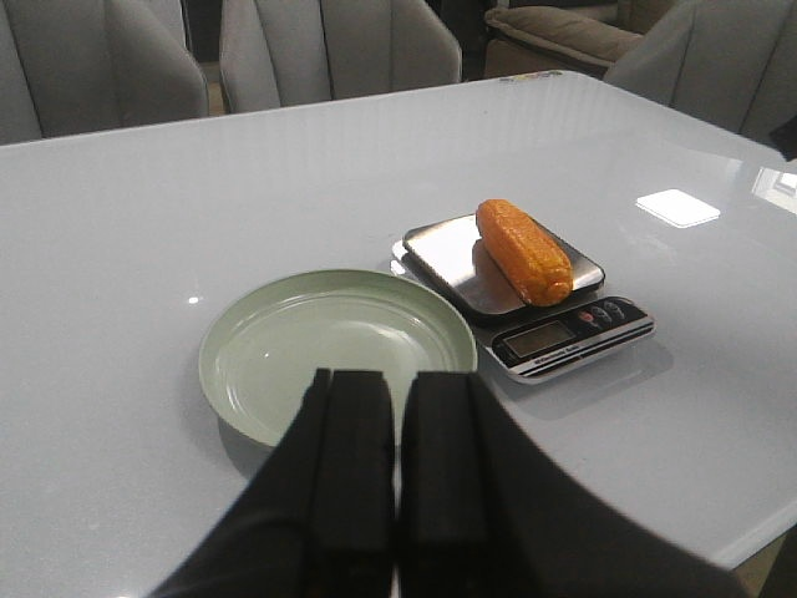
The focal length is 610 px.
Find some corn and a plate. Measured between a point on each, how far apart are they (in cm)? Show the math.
Corn: at (529, 258), depth ~ 46.8 cm
Plate: at (305, 323), depth ~ 49.6 cm
Offset in the image plane ~ 18.4 cm
Depth offset = 49.6 - 46.8 = 2.8 cm
Total distance = sqrt(offset in the image plane**2 + depth offset**2) = sqrt(18.4**2 + 2.8**2) = 18.6 cm
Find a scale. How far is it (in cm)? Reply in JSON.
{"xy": [538, 343], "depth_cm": 46.5}
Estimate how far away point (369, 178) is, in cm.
74.5
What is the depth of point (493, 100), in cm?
100.1
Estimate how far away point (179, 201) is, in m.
0.68
